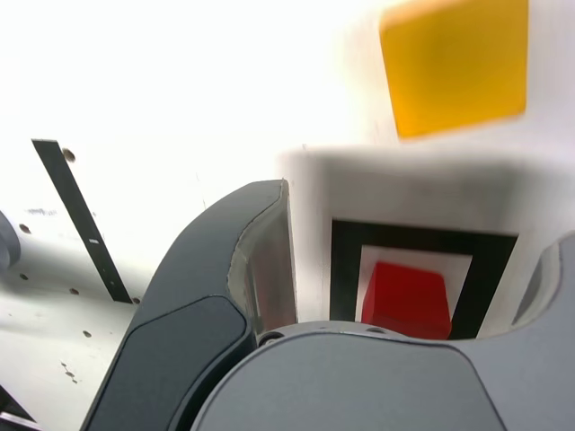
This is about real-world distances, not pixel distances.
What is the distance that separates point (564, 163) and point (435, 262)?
0.079 metres

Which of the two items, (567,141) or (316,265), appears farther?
(316,265)

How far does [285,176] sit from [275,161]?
0.010 m

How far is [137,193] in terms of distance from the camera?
226 mm

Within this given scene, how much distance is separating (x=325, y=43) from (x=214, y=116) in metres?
0.067

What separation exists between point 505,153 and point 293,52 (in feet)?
0.351

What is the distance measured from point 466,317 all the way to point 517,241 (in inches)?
2.53

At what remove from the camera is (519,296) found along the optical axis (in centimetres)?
20.4

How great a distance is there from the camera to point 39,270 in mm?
305

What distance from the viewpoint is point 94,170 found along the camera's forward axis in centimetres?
22.3

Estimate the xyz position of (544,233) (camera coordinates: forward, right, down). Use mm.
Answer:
(178, 133, 9)

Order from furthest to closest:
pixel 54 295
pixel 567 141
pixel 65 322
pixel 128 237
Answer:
pixel 65 322 > pixel 54 295 > pixel 128 237 > pixel 567 141

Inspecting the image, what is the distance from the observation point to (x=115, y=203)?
0.236 meters

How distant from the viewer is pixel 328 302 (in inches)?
9.60

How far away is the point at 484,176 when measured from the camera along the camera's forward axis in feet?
0.551

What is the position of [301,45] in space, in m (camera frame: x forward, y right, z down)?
(0.153, 0.007, -0.075)

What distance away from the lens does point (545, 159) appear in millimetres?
157

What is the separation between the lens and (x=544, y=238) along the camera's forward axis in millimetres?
179

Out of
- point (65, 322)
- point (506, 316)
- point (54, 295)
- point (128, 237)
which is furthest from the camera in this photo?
point (65, 322)

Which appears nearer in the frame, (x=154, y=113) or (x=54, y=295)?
(x=154, y=113)

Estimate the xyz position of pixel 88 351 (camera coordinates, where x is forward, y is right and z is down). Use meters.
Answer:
(0.376, -0.212, 0.147)

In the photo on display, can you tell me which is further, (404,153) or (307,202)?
(307,202)

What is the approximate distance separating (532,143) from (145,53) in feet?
0.611
